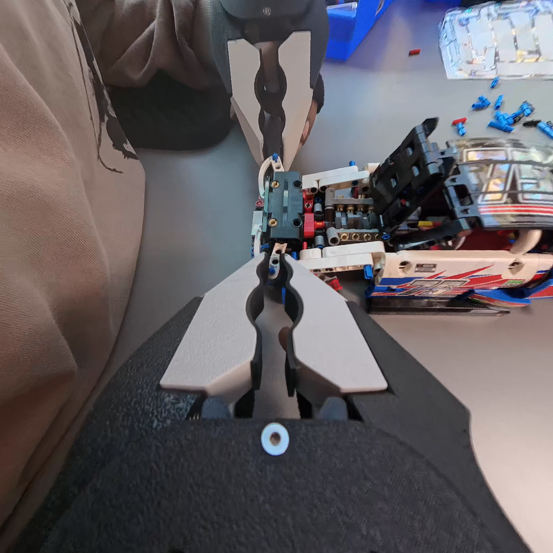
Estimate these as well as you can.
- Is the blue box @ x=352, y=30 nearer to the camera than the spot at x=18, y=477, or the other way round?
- The spot at x=18, y=477 sits closer.
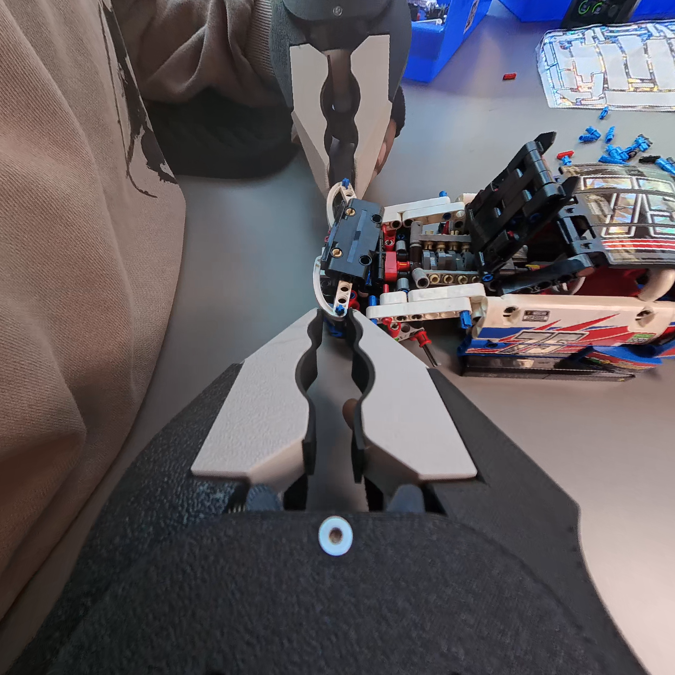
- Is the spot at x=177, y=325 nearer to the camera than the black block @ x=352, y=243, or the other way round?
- The black block @ x=352, y=243 sits closer.
